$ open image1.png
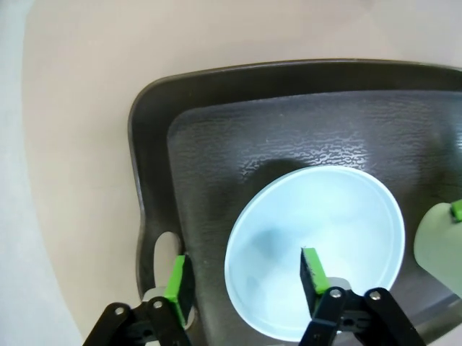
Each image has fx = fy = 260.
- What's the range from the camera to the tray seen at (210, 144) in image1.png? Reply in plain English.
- Around 17.1 centimeters.
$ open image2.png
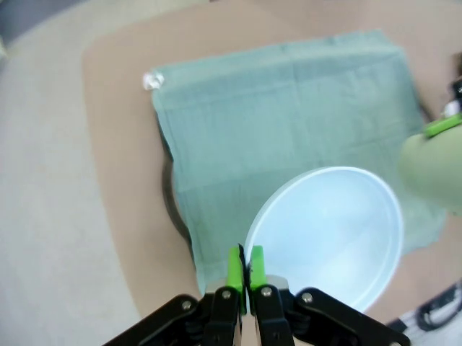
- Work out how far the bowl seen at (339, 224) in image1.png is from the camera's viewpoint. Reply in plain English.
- The bowl seen at (339, 224) in image1.png sits about 17.1 centimeters away.
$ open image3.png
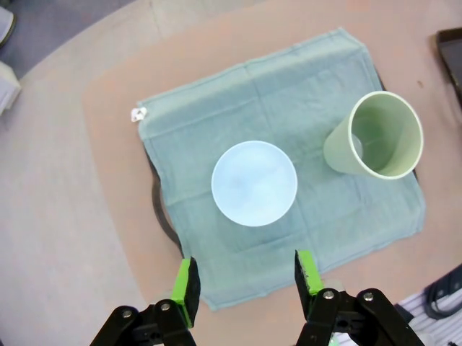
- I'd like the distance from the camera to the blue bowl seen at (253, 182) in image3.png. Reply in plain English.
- Maybe 35.4 centimeters.
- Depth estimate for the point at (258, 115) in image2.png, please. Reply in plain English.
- Approximately 33.7 centimeters.
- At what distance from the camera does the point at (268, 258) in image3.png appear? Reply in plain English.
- Somewhere near 38.6 centimeters.
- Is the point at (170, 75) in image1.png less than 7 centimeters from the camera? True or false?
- False.
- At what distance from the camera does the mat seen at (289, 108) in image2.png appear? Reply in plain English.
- Depth: 34.3 centimeters.
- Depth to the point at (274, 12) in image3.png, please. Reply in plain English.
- I'd estimate 40.4 centimeters.
